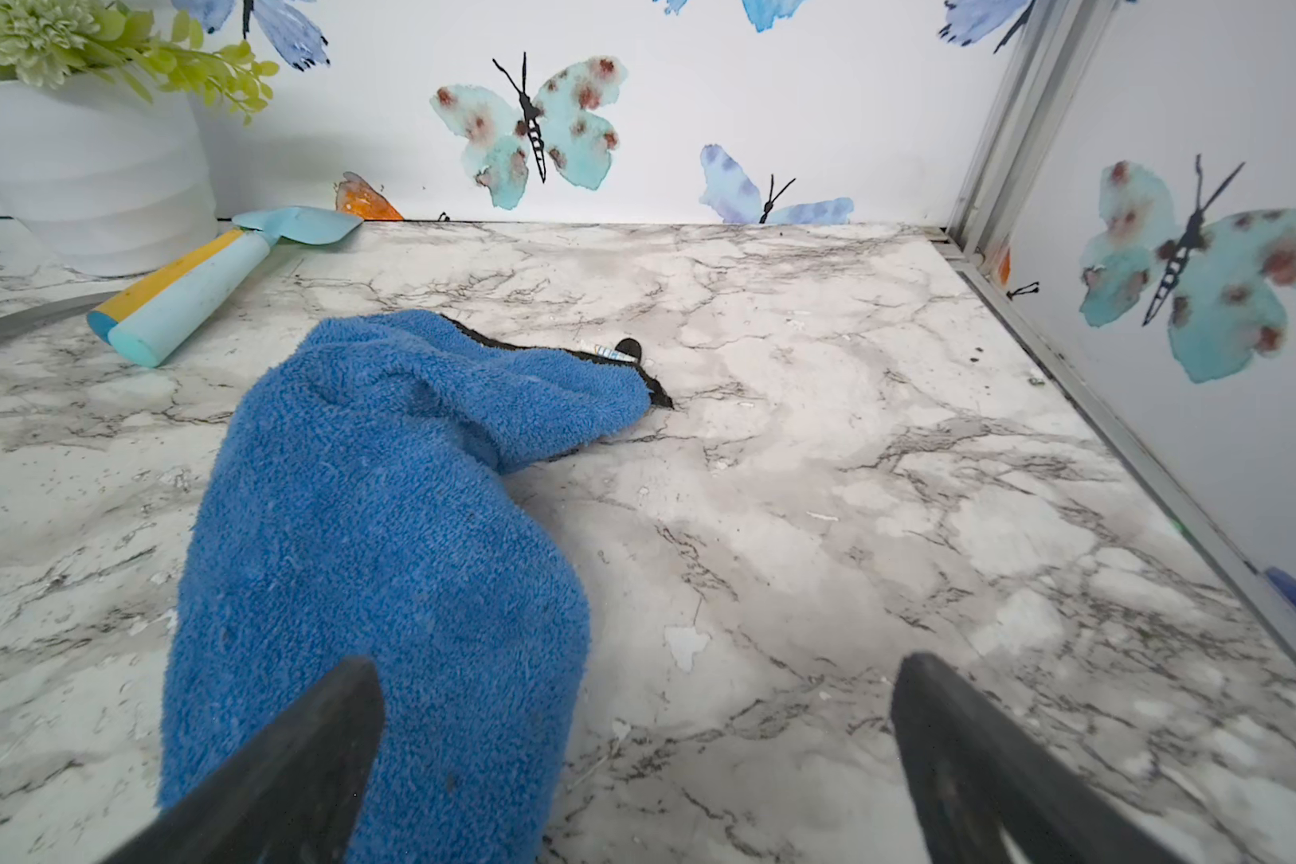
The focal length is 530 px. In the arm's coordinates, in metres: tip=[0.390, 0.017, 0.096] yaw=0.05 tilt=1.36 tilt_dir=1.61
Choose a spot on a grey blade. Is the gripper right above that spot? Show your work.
Grey blade: pixel (5, 328)
Spot straight below the gripper: (617, 836)
Offset right in the picture: about -0.365 m
Offset up in the picture: about 0.218 m
Picture right, in the arm's axes = (cos(yaw), sin(yaw)) = (cos(0.05), sin(0.05)) = (0.999, 0.050)
Picture up, in the arm's axes = (-sin(yaw), cos(yaw)) = (-0.050, 0.999)
Move = offset right * picture right + offset up * picture up = -0.365 * (0.999, 0.050) + 0.218 * (-0.050, 0.999) = (-0.376, 0.200) m
Goal = tip + move = (0.390, 0.017) + (-0.376, 0.200) = (0.014, 0.217) m
Length of the move = sqrt((-0.376)^2 + 0.200^2) = 0.426 m
Lined up (within 0.02 m)? 0.426 >= 0.02, so no
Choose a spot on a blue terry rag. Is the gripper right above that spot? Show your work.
Blue terry rag: pixel (366, 543)
Spot straight below the gripper: (617, 836)
Offset right in the picture: about -0.076 m
Offset up in the picture: about 0.053 m
Picture right, in the arm's axes = (cos(yaw), sin(yaw)) = (cos(0.05), sin(0.05)) = (0.999, 0.050)
Picture up, in the arm's axes = (-sin(yaw), cos(yaw)) = (-0.050, 0.999)
Move = offset right * picture right + offset up * picture up = -0.076 * (0.999, 0.050) + 0.053 * (-0.050, 0.999) = (-0.079, 0.049) m
Goal = tip + move = (0.390, 0.017) + (-0.079, 0.049) = (0.311, 0.066) m
Length of the move = sqrt((-0.079)^2 + 0.049^2) = 0.093 m
Lined up (within 0.02 m)? 0.093 >= 0.02, so no
